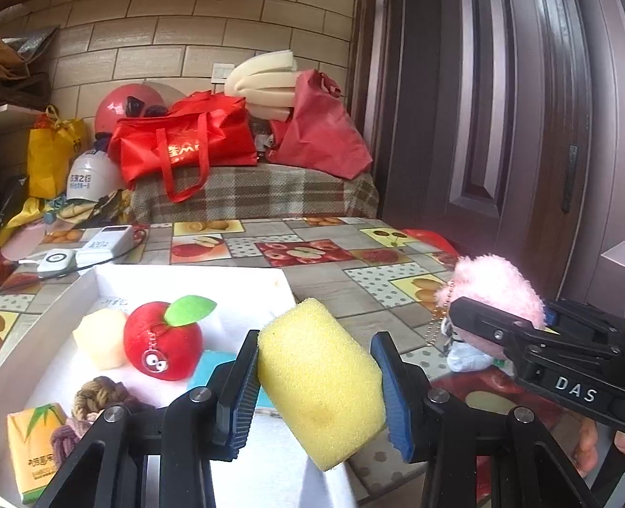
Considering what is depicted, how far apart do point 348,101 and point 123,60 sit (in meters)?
0.905

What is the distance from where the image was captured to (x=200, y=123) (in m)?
0.687

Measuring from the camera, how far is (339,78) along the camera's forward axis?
112.6 centimetres

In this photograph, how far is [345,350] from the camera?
10.3 centimetres

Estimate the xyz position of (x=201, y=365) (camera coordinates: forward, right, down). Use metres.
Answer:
(0.198, -0.082, 0.081)

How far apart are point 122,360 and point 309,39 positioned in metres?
1.290

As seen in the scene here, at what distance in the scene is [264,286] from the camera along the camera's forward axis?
0.350 meters

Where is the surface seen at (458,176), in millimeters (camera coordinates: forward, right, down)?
(870, 476, -258)

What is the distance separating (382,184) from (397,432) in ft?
3.130

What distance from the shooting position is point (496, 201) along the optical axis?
747 millimetres

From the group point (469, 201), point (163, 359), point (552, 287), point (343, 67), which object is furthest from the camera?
point (343, 67)

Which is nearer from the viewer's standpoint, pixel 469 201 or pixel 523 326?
pixel 523 326

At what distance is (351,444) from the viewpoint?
0.283 feet

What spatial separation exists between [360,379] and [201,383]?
0.134m

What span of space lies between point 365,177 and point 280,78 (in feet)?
1.325

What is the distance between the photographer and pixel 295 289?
0.404 m

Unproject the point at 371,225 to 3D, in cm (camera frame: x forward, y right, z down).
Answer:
(76.1, 15.2, -7.3)

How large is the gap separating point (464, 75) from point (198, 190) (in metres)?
0.922

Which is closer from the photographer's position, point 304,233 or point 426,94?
point 304,233

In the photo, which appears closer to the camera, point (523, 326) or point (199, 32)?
point (523, 326)

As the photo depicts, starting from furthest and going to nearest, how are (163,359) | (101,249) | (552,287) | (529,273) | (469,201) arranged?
(469,201)
(529,273)
(552,287)
(101,249)
(163,359)

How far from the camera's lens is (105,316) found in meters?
0.225

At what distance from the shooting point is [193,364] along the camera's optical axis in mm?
206
